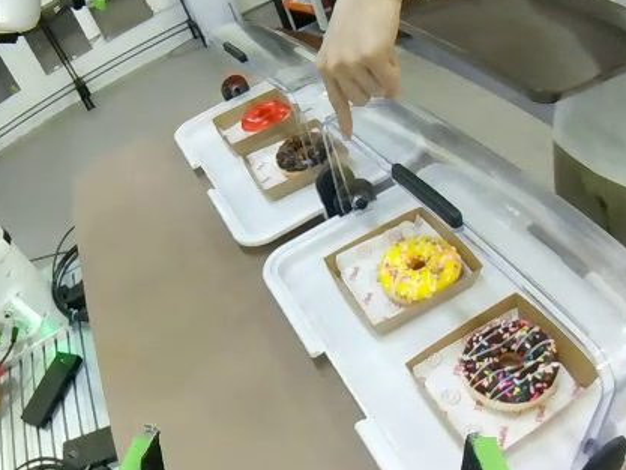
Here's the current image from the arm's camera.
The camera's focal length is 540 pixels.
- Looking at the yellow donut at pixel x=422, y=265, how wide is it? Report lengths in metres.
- I'd put it at 0.094 m.
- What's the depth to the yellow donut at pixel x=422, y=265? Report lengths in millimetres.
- That's 605 mm.
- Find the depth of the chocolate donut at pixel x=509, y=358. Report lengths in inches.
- About 18.9 in.
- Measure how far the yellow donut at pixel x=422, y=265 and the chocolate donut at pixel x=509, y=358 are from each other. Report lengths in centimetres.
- roughly 16.5 cm
